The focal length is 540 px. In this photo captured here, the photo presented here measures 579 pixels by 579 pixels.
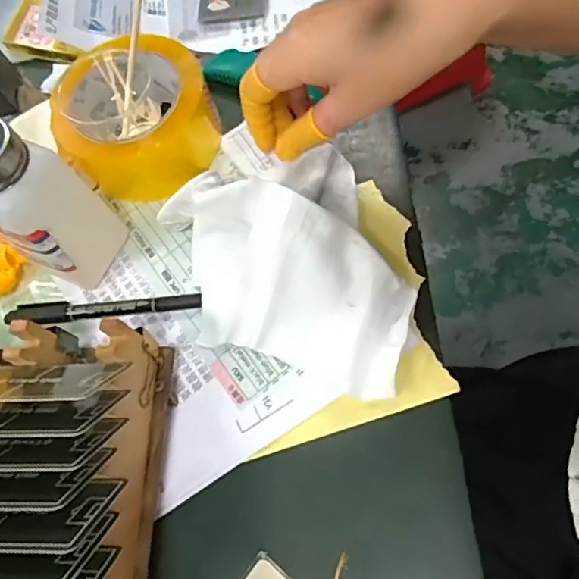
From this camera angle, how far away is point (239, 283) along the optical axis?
350 mm

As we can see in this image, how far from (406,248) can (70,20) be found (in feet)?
1.06

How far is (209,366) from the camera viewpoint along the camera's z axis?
345mm

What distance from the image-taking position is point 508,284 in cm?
109.3

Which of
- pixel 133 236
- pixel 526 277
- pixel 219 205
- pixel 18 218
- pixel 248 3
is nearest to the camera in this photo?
pixel 18 218

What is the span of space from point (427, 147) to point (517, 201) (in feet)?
0.75

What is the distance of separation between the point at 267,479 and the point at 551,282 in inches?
37.19

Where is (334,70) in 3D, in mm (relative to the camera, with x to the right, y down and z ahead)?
(24, -116, 283)

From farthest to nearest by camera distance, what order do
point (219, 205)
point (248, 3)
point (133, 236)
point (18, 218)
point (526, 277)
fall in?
point (526, 277) > point (248, 3) > point (133, 236) > point (219, 205) > point (18, 218)

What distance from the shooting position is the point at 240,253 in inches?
13.81

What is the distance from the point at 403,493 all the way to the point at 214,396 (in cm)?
12.3

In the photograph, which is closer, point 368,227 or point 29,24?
point 368,227

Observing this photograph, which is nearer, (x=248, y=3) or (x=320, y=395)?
(x=320, y=395)

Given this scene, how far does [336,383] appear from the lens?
325mm

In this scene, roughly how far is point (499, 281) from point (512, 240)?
0.11 m

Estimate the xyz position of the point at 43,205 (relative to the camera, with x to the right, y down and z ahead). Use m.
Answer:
(-0.141, -0.048, 0.310)

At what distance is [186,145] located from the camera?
0.39 m

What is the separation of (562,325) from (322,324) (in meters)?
0.89

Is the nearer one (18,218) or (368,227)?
(18,218)

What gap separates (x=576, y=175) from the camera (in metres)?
1.16

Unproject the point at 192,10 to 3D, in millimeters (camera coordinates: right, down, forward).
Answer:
(-86, -246, 466)

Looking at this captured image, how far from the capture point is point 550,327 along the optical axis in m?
1.06

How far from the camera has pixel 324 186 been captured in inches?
14.94
